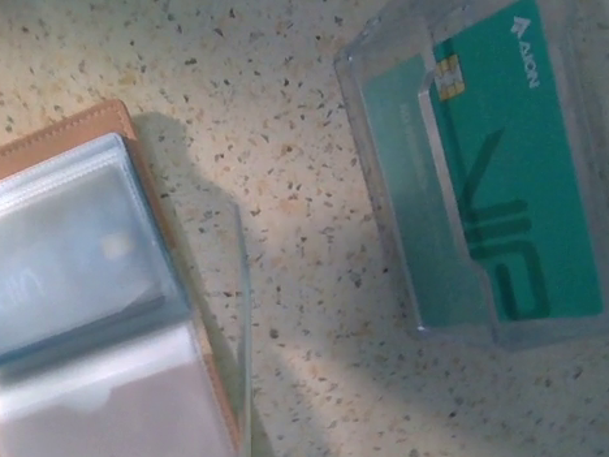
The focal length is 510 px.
The physical length of the teal credit card comes to roughly 0.086 m.
The real-world width of the teal credit card is close to 0.058 m.
